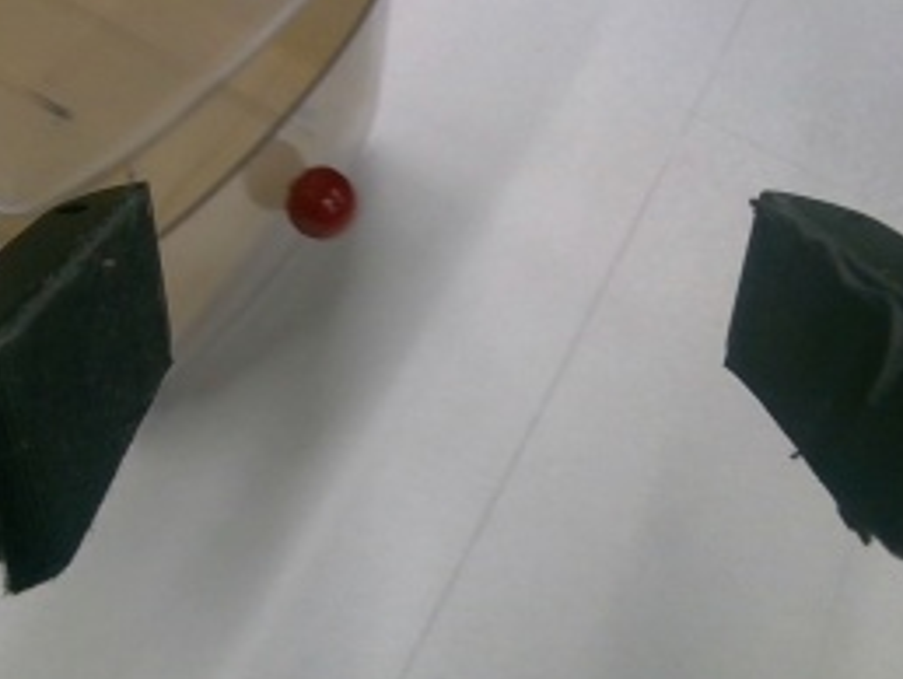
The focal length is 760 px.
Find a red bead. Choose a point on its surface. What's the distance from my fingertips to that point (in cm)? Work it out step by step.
Where the fingertips would meet: pixel (432, 271), depth ≈ 10.8 cm
Red bead: pixel (323, 197), depth ≈ 17.5 cm
Ahead = object depth - fingertip depth = 17.5 - 10.8 = 6.7 cm
Right of the fingertips ≈ -2.2 cm
Down from the fingertips ≈ -2.0 cm
Total distance = sqrt(ahead^2 + right^2 + down^2) = sqrt(6.7^2 + (-2.2)^2 + (-2.0)^2) = 7.3 cm
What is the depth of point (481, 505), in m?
0.204
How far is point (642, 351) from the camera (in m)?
0.230
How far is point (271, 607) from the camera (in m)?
0.188
